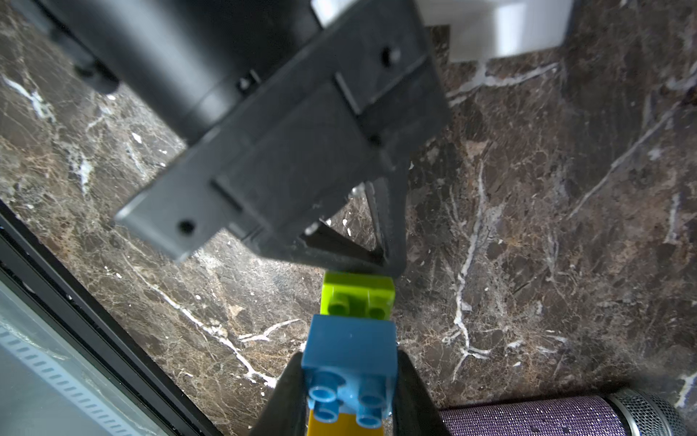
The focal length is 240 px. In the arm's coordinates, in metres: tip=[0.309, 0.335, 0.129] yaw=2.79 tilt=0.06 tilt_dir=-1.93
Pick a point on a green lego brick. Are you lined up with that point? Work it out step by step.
Green lego brick: at (359, 295)
Going straight down, the gripper lands at: (346, 363)
Gap right in the image ≈ 0.006 m
Gap up in the image ≈ 0.016 m
Image right, in the arm's axes = (cos(yaw), sin(yaw)) = (cos(2.79), sin(2.79)) = (-0.939, 0.344)
Image up, in the arm's axes = (-sin(yaw), cos(yaw)) = (-0.344, -0.939)
Move = gap right · image right + gap up · image up = 0.006 · (-0.939, 0.344) + 0.016 · (-0.344, -0.939) = (-0.011, -0.013) m
Target = tip + move = (0.309, 0.335) + (-0.011, -0.013) = (0.298, 0.322) m
Distance to move = √((-0.011)² + (-0.013)²) = 0.017 m
Lined up (within 0.02 m)? 0.017 < 0.02, so yes
